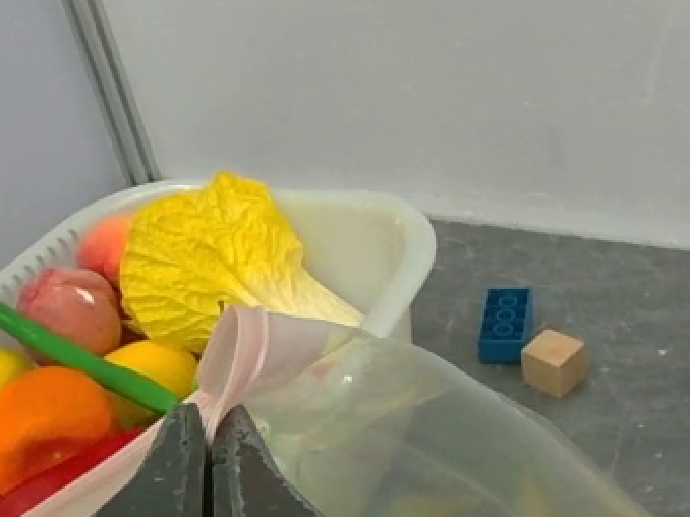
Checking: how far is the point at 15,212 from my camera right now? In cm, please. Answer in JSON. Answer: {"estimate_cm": 90.1}
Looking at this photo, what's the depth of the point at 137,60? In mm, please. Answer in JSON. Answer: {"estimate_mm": 951}
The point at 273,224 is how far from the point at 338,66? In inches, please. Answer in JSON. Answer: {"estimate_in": 11.5}
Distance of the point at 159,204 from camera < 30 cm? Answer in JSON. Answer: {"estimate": false}
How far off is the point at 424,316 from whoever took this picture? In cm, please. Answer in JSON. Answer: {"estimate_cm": 70.5}
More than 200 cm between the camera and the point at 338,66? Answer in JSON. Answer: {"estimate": false}
